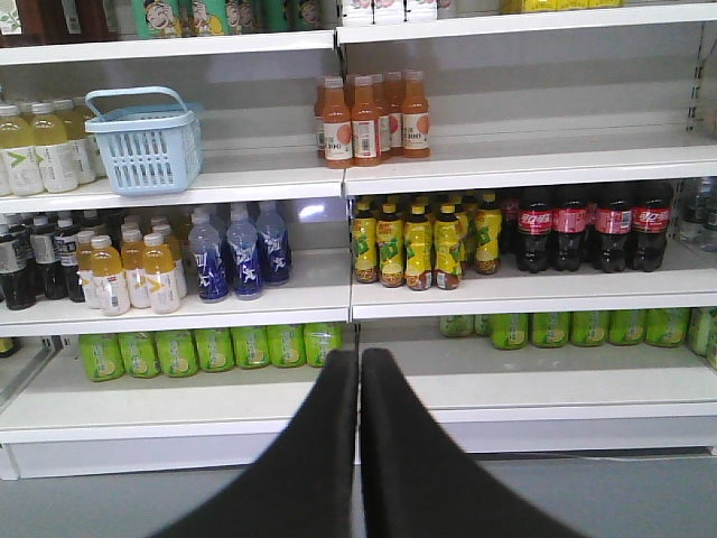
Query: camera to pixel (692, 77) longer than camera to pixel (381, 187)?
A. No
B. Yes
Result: B.
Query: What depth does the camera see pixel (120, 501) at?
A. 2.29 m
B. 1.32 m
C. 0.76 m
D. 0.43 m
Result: B.
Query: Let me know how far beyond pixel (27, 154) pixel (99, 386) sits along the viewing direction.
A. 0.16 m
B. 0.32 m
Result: B.
